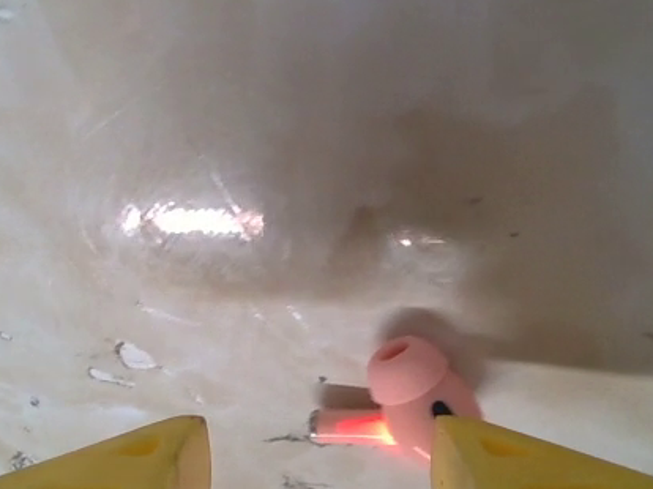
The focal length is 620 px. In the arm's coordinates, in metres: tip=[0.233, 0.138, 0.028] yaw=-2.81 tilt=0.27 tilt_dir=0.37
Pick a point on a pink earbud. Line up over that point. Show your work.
Pink earbud: pixel (417, 387)
Where the gripper would land: (351, 361)
Gap right in the image ≈ 0.012 m
Gap up in the image ≈ 0.005 m (as if seen from straight overhead; perspective puts the point's pixel below the landing spot)
Image right, in the arm's axes = (cos(yaw), sin(yaw)) = (cos(-2.81), sin(-2.81)) = (-0.946, -0.326)
Image up, in the arm's axes = (-sin(yaw), cos(yaw)) = (0.326, -0.946)
Move = gap right · image right + gap up · image up = 0.012 · (-0.946, -0.326) + 0.005 · (0.326, -0.946) = (-0.010, -0.009) m
New position = tip + move = (0.233, 0.138) + (-0.010, -0.009) = (0.223, 0.129) m
Distance to move = √((-0.010)² + (-0.009)²) = 0.013 m
Lined up before moving (within 0.02 m)? 0.013 < 0.02, so yes
